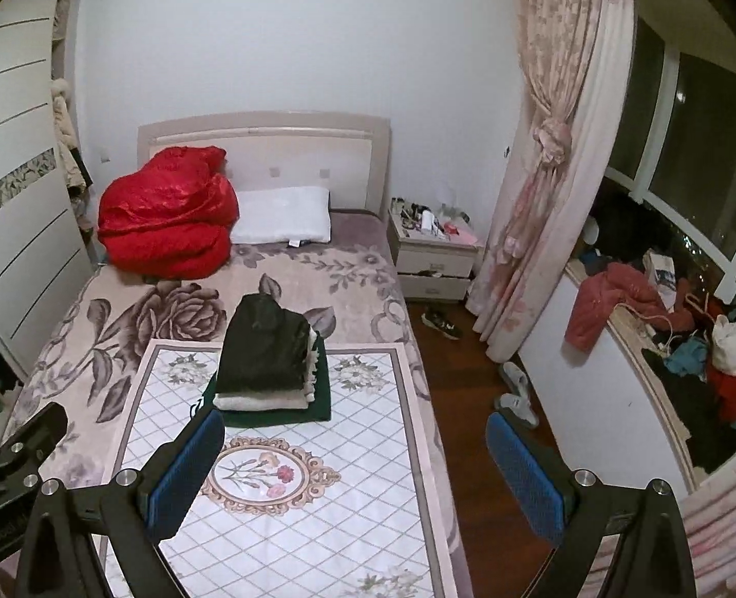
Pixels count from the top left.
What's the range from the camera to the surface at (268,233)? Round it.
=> about 175 centimeters
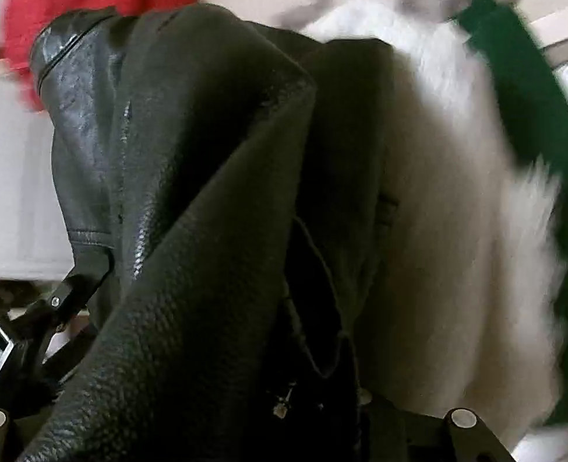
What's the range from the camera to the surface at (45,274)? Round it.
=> about 156 centimeters
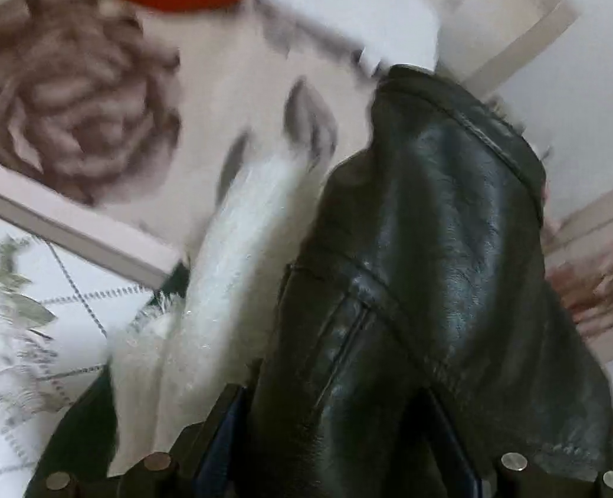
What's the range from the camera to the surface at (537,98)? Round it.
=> about 118 centimeters
